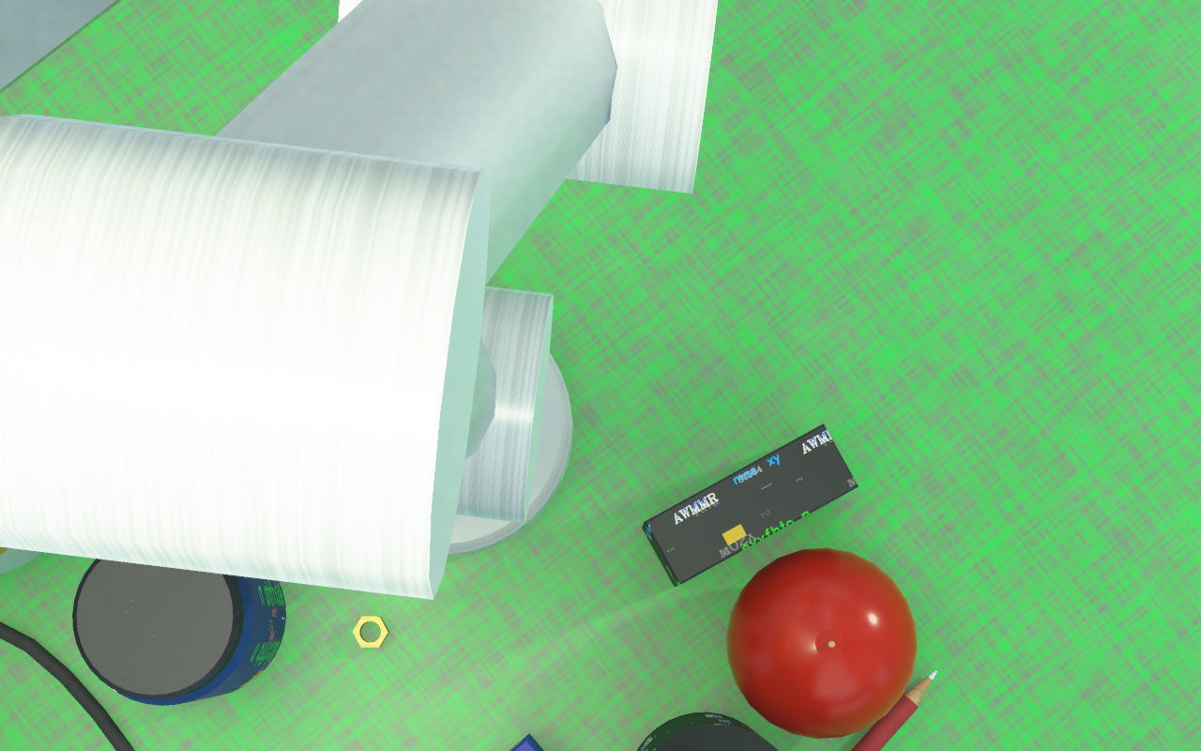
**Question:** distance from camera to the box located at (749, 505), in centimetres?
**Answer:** 93.5 centimeters

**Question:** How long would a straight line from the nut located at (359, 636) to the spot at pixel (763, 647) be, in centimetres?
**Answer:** 17.4 centimeters

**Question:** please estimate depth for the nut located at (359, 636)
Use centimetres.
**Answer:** 99.0 centimeters

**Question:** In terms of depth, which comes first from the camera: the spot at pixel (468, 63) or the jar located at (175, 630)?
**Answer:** the spot at pixel (468, 63)

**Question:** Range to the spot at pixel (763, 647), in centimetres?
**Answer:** 93.4 centimeters

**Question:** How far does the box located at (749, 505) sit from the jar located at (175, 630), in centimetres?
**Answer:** 22.7 centimeters

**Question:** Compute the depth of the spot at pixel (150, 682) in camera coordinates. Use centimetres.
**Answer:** 87.8 centimeters

